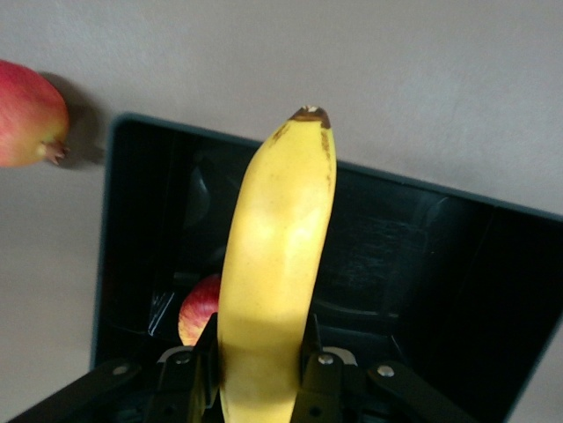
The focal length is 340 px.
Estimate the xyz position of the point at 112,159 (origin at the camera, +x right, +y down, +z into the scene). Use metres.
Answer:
(-0.104, -0.033, 0.205)

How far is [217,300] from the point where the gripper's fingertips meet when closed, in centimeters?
11.7

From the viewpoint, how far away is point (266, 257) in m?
0.113

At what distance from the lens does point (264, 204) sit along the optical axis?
111 mm

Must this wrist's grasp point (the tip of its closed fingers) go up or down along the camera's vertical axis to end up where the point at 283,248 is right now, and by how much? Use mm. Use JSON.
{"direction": "up", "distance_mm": 51}

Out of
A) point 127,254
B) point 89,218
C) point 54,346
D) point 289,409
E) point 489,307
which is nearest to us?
point 289,409

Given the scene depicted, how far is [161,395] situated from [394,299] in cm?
29.0

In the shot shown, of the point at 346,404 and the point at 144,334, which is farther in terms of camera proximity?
the point at 144,334

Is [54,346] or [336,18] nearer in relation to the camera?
[336,18]

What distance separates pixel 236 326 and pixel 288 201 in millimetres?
49

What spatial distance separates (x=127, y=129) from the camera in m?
0.213

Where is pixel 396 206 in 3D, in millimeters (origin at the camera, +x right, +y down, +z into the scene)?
(103, -8, 314)

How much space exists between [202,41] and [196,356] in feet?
0.817

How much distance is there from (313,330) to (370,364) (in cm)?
25.5

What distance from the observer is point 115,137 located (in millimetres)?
202

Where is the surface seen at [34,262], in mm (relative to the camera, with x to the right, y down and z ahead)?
(-247, 46, 334)

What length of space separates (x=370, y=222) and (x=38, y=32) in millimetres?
322

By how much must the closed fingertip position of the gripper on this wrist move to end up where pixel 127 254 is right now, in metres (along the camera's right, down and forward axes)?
(-0.109, -0.033, 0.095)

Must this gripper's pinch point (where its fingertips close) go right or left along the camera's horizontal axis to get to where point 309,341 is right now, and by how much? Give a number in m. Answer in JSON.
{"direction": "right", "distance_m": 0.020}

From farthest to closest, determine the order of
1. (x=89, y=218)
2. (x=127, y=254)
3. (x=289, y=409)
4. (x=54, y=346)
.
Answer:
(x=54, y=346) > (x=89, y=218) > (x=127, y=254) > (x=289, y=409)

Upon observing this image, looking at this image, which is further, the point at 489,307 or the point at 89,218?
the point at 89,218

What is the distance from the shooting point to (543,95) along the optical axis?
0.288 m

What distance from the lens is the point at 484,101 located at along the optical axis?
28.9cm

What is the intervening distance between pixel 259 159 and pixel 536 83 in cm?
29.4

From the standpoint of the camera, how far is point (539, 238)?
26.5 centimetres

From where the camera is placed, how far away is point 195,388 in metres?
0.098

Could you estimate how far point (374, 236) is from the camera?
32.2 cm
